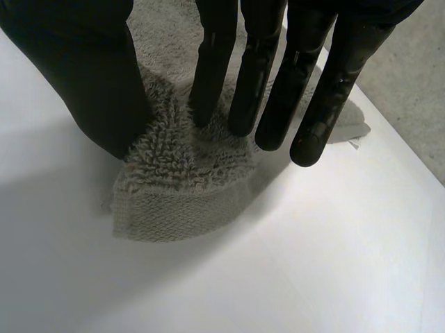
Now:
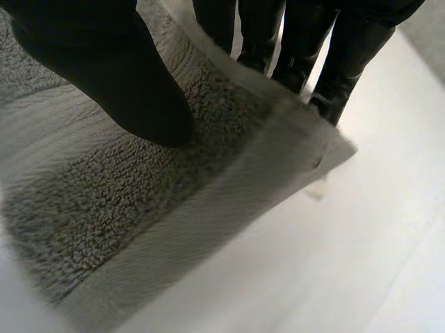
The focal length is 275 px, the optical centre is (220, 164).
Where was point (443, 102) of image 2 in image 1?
[398, 142]
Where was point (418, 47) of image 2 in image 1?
[370, 96]
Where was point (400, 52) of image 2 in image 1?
[357, 98]
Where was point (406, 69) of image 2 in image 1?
[365, 112]
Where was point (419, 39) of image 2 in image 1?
[370, 90]
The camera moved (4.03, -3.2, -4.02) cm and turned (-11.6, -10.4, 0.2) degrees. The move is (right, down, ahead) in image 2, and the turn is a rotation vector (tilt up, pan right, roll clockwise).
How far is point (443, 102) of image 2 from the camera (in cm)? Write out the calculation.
Same point in image 1: (398, 142)
Lens distortion: small
With the camera's turn undone = (398, 142) rotated by (11.6, 10.4, -0.2) degrees = (489, 75)
Disparity in x = 489 - 443 = 46 px
Pixels from centre = 489 - 220 = 269 px
Depth = (focal length * move right - pixels from centre * move ahead) / disparity = (275 * 4.03 - 269 * (-4.02)) / 46 = (1108.25 - (-1081.38)) / 46 = 2189.63 / 46 = 47.6 cm
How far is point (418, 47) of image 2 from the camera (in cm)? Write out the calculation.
Same point in image 1: (370, 96)
Lens distortion: small
With the camera's turn undone = (370, 96) rotated by (11.6, 10.4, -0.2) degrees = (459, 18)
Disparity in x = 459 - 418 = 41 px
Pixels from centre = 459 - 220 = 239 px
Depth = (focal length * move right - pixels from centre * move ahead) / disparity = (275 * 4.03 - 239 * (-4.02)) / 41 = (1108.25 - (-960.78)) / 41 = 2069.03 / 41 = 50.5 cm
